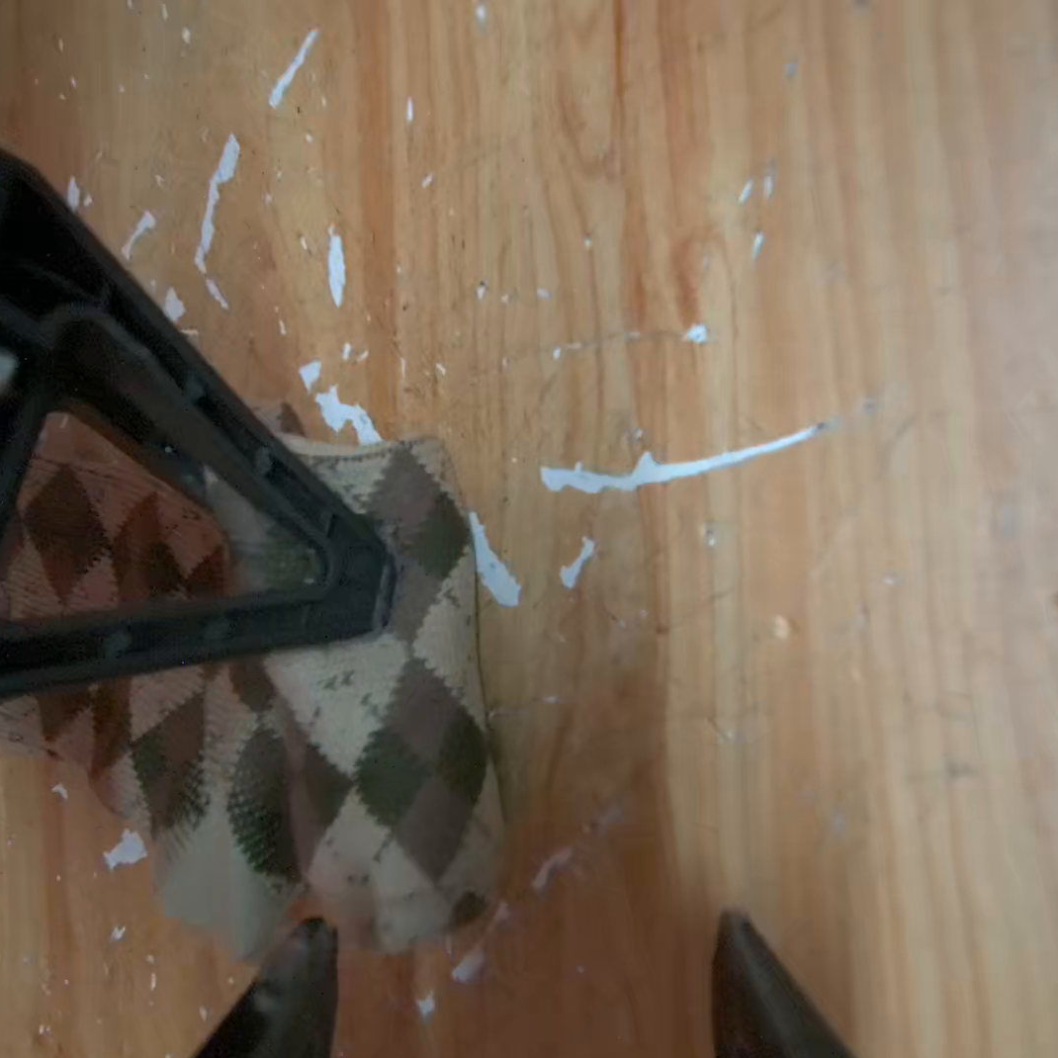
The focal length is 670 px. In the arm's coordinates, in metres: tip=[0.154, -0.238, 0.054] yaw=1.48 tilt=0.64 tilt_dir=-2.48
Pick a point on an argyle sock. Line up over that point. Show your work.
Argyle sock: pixel (370, 740)
Where the gripper would land: (603, 844)
Offset right in the picture ≈ -0.033 m
Offset up in the picture ≈ 0.022 m
Picture right, in the arm's axes = (cos(yaw), sin(yaw)) = (cos(1.48), sin(1.48)) = (0.091, 0.996)
Picture up, in the arm's axes = (-sin(yaw), cos(yaw)) = (-0.996, 0.091)
Move = offset right × picture right + offset up × picture up = -0.033 × (0.091, 0.996) + 0.022 × (-0.996, 0.091) = (-0.025, -0.031) m
Goal = tip + move = (0.154, -0.238) + (-0.025, -0.031) = (0.129, -0.269) m
Length of the move = √((-0.025)² + (-0.031)²) = 0.040 m
Lined up before moving (within 0.02 m)? 0.040 ≥ 0.02, so no
